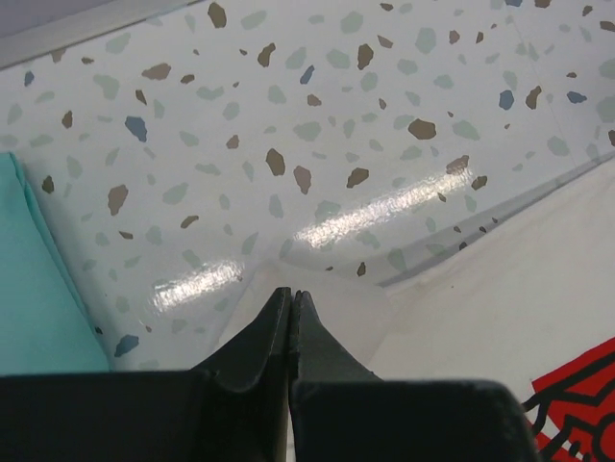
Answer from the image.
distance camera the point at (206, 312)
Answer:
0.264 m
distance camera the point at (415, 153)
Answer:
0.279 m
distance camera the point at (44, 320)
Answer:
0.229 m
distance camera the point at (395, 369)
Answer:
0.269 m
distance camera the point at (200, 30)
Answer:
0.275 m
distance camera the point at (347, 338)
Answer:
0.269 m
